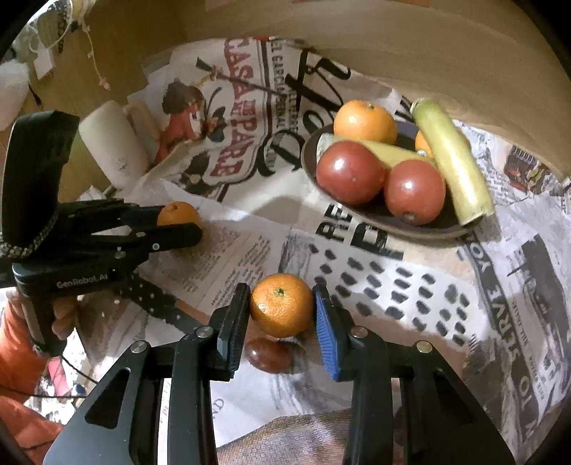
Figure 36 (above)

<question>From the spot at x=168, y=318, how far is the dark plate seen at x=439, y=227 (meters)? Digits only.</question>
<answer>0.204</answer>
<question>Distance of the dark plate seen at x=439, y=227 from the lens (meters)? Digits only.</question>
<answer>0.129</answer>
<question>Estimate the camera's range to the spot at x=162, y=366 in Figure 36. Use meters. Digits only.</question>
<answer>0.063</answer>
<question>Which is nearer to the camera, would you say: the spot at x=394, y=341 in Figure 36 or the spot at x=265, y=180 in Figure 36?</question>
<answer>spot at x=394, y=341 in Figure 36</answer>
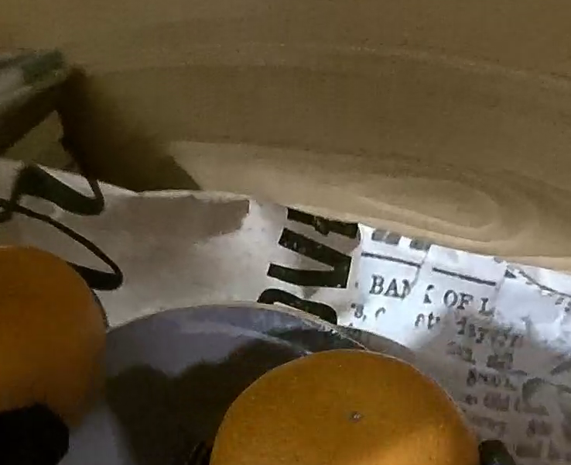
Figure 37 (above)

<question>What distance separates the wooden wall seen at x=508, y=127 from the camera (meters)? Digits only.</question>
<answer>0.175</answer>
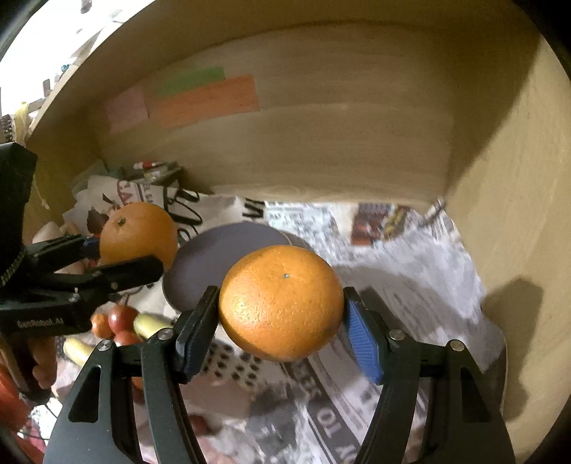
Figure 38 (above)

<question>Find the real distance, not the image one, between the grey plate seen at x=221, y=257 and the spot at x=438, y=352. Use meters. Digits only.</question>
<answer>0.310</answer>
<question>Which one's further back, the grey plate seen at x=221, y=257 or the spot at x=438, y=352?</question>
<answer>grey plate seen at x=221, y=257</answer>
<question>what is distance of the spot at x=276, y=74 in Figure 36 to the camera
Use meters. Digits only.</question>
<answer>0.218</answer>
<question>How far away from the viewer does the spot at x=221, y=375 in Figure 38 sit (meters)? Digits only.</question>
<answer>0.188</answer>
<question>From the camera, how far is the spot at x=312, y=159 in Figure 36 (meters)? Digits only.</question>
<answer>0.197</answer>
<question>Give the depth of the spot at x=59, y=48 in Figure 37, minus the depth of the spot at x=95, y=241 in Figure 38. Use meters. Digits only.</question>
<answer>0.105</answer>
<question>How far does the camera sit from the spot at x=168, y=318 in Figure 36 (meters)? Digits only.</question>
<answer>0.134</answer>
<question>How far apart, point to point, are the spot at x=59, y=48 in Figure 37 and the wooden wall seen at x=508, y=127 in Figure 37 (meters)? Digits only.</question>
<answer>0.244</answer>
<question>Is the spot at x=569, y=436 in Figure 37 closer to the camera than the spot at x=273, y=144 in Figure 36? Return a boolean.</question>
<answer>true</answer>
